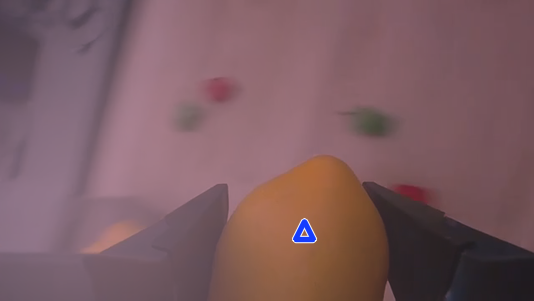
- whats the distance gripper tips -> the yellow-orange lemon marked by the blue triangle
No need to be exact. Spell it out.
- four centimetres
